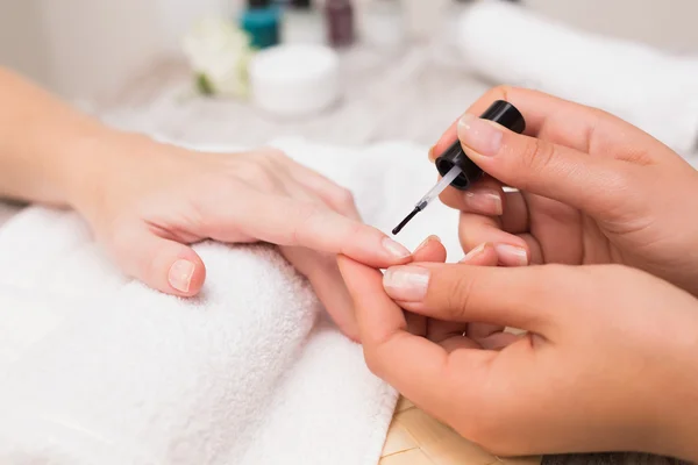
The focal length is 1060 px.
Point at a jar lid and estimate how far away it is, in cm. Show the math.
Location: (294, 79)
Opposite edges: (250, 84), (339, 74)
Size in the image = √((339 - 250)² + (84 - 74)²) = 90 px
Actual size ≈ 5.4 cm
Distance = focal length × actual size / size in the image = 1060 × 5.4 / 90 = 63.6 cm
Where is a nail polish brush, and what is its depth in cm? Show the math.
Location: (462, 163)
Opposite edges: (394, 234), (514, 107)
Size in the image = √((514 - 394)² + (234 - 107)²) = 175 px
Actual size ≈ 6.5 cm
Distance = focal length × actual size / size in the image = 1060 × 6.5 / 175 = 39.4 cm
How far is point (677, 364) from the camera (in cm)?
32.6
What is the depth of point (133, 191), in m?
0.420
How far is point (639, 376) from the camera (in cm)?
32.5
